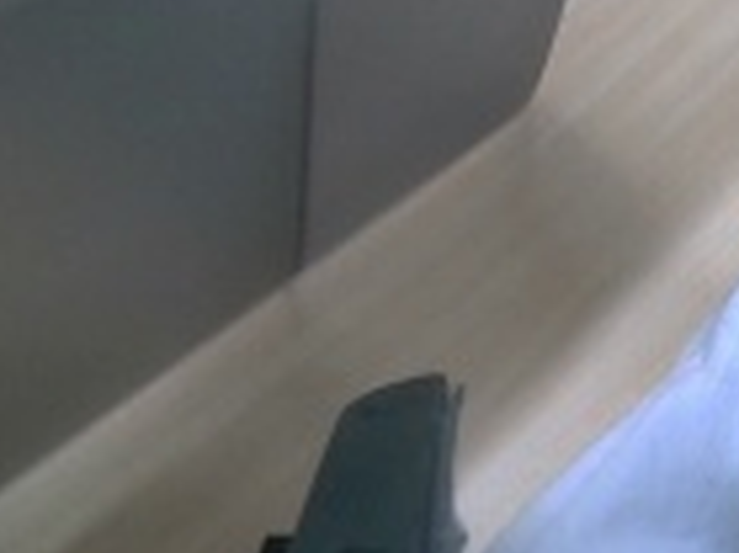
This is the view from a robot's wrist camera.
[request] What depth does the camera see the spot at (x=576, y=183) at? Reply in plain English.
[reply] Somewhere near 6.7in.
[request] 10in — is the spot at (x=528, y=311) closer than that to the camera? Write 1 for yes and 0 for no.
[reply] 1
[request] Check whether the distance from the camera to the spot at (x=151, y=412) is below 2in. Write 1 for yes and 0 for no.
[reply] 0
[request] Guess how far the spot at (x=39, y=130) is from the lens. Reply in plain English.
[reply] Maybe 3.8in.
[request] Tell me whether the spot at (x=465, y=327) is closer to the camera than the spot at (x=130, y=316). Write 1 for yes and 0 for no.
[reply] 0
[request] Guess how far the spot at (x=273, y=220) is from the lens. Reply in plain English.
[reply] Depth: 5.4in.
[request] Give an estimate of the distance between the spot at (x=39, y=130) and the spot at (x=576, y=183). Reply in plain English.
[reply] About 3.6in, straight-line.
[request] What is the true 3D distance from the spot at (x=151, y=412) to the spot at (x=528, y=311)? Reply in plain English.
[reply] I get 2.0in.
